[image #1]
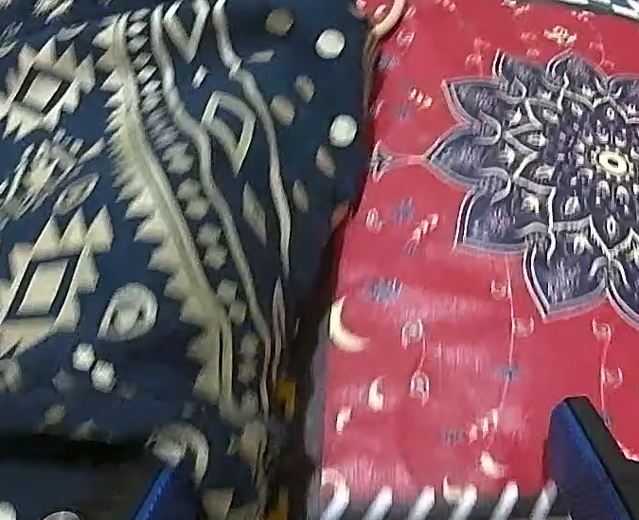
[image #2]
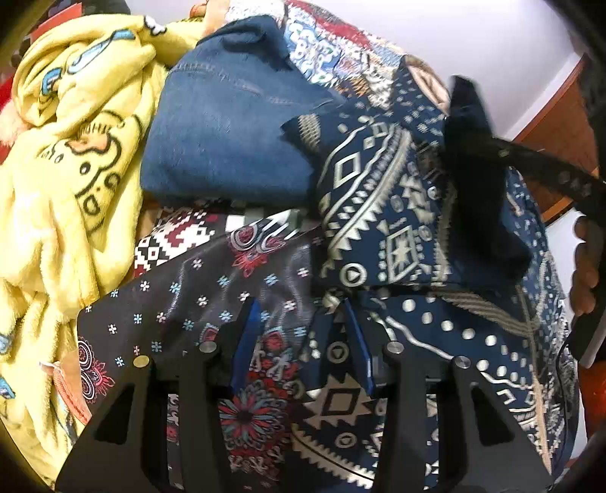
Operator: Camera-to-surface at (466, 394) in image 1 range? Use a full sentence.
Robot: From the lens, the surface at (466, 394) in image 1 is about 13.5 cm away.
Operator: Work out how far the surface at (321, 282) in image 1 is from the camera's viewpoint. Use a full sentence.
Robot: The surface at (321, 282) in image 1 appears at a camera distance of 15.6 cm.
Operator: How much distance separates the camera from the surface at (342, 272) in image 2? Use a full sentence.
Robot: From the lens, the surface at (342, 272) in image 2 is about 11.8 cm away.
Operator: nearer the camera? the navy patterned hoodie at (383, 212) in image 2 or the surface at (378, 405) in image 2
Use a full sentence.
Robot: Comparing how far the navy patterned hoodie at (383, 212) in image 2 and the surface at (378, 405) in image 2 are from the camera, the nearer is the surface at (378, 405) in image 2.
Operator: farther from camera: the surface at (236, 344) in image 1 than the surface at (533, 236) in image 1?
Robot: No
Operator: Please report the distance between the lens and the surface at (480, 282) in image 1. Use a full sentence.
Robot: The distance from the camera to the surface at (480, 282) in image 1 comes out to 15.0 cm.
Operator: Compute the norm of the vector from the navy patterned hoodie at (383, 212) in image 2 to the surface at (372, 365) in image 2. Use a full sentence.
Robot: Measured in 3D, the distance from the navy patterned hoodie at (383, 212) in image 2 to the surface at (372, 365) in image 2 is 8.7 cm.
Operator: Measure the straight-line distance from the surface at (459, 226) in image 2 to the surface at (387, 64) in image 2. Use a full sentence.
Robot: The distance of the surface at (459, 226) in image 2 from the surface at (387, 64) in image 2 is about 44.2 cm.
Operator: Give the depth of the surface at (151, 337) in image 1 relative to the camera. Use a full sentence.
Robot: Seen from the camera, the surface at (151, 337) in image 1 lies at a depth of 11.0 cm.
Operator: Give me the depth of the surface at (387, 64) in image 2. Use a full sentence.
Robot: The distance between the lens and the surface at (387, 64) in image 2 is 36.4 cm.
